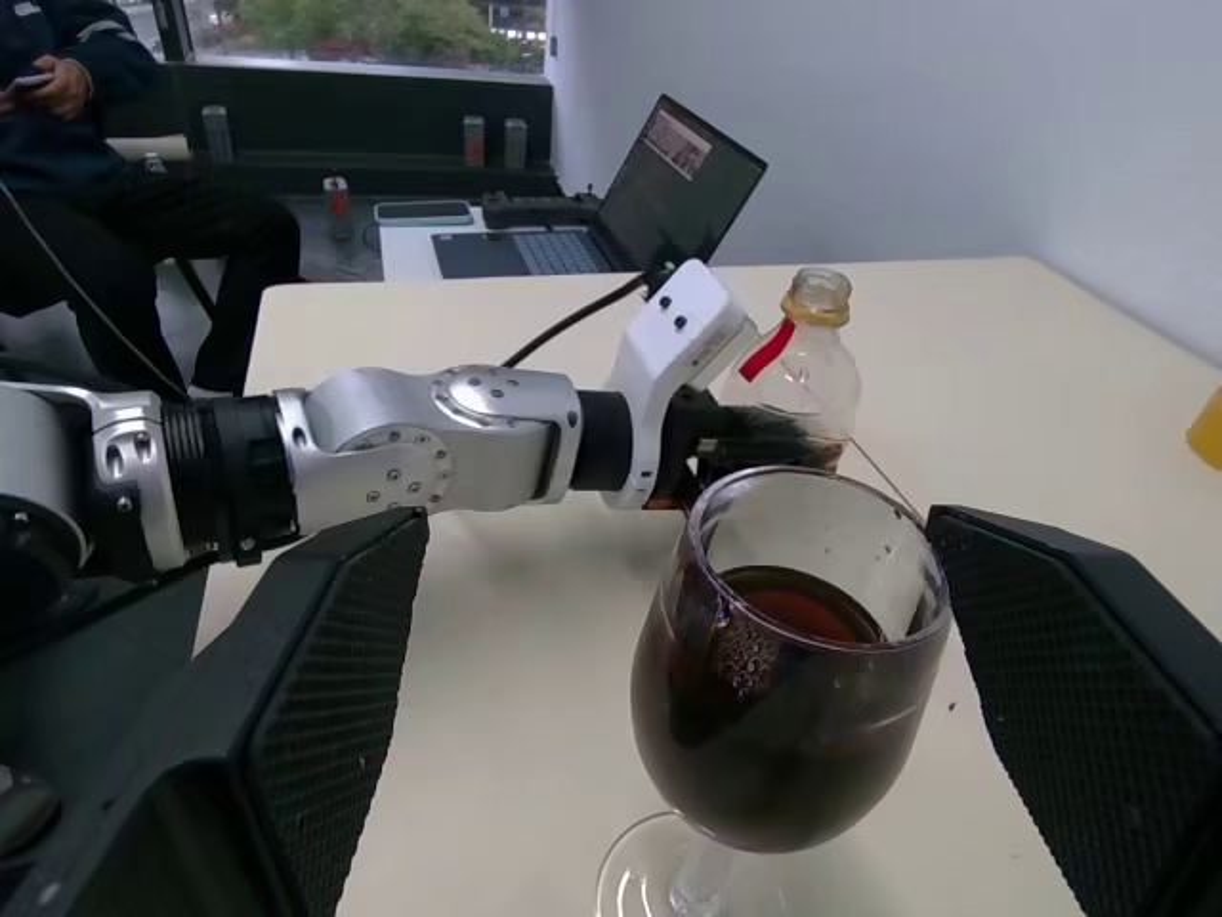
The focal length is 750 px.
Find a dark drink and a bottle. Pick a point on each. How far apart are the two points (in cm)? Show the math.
Dark drink: pixel (774, 736), depth ≈ 17.2 cm
Bottle: pixel (799, 373), depth ≈ 36.5 cm
Difference in the image plane ≈ 11.9 cm
Depth difference = 36.5 - 17.2 = 19.3 cm
Straight-line distance = √(difference in the image plane² + depth difference²) = √(11.9² + 19.3²) = 22.7 cm
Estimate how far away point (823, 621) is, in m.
0.197
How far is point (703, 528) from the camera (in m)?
0.194
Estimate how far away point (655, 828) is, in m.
0.300
